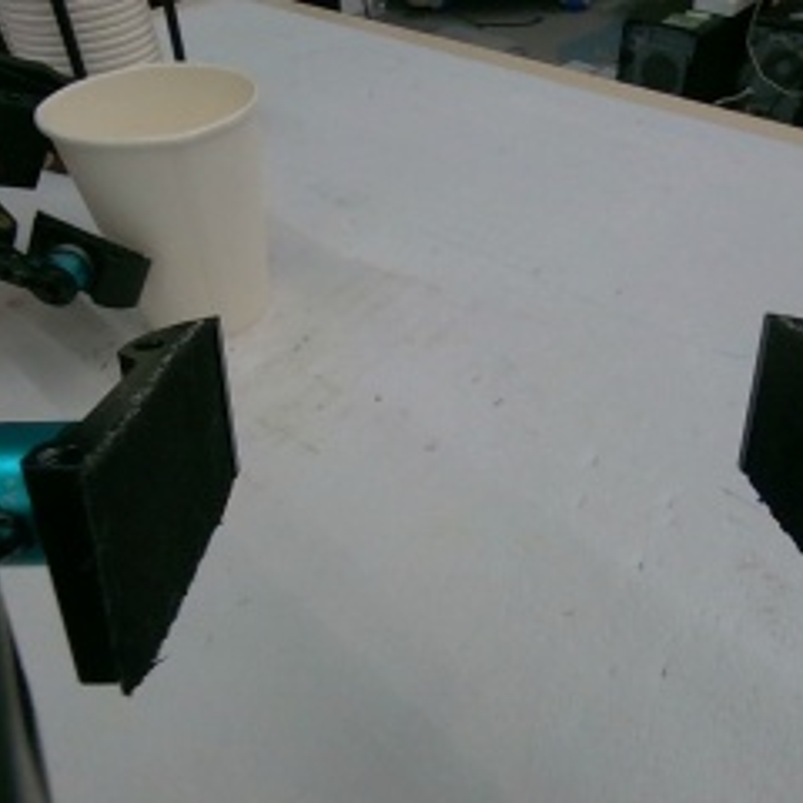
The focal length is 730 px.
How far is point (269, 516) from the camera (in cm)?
23.4
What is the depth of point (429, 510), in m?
0.234
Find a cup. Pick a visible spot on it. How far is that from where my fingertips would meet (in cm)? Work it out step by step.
Where the fingertips would meet: pixel (488, 443), depth ≈ 11.2 cm
Cup: pixel (142, 142), depth ≈ 23.4 cm
Forward = object depth - fingertip depth = 23.4 - 11.2 = 12.2 cm
Right of the fingertips ≈ -10.2 cm
Down from the fingertips ≈ -9.0 cm
Total distance = √(forward² + right² + down²) = √(12.2² + (-10.2)² + (-9.0)²) = 18.3 cm
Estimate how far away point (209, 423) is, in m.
0.104
